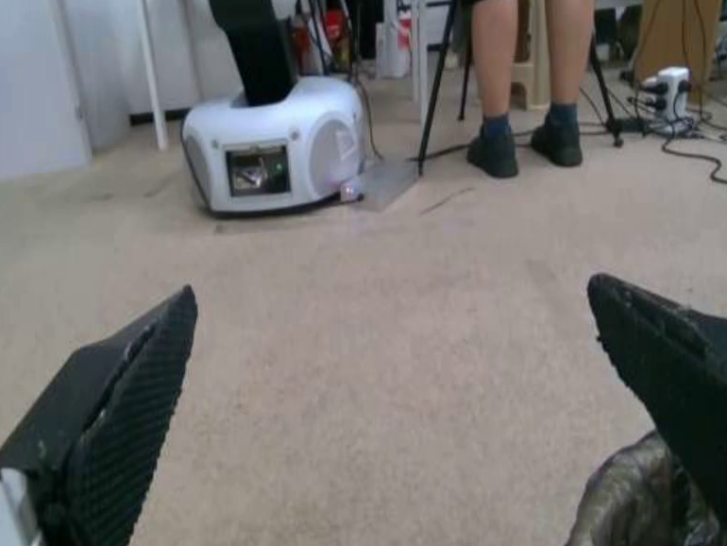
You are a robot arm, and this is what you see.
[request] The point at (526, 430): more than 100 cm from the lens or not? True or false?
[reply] False.
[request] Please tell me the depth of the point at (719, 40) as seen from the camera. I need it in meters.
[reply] Around 2.206 m.
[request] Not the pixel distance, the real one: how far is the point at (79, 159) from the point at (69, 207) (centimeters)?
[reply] Around 40.3 cm.
